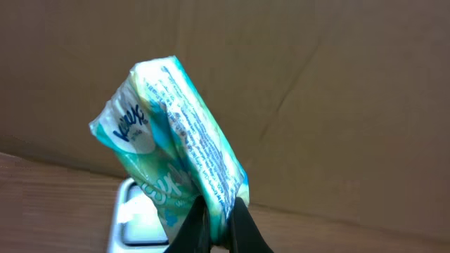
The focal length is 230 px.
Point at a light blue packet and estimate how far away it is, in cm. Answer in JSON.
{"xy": [155, 124], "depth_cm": 8.4}
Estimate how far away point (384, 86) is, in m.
0.26
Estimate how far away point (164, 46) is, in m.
0.24
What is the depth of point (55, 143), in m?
0.37
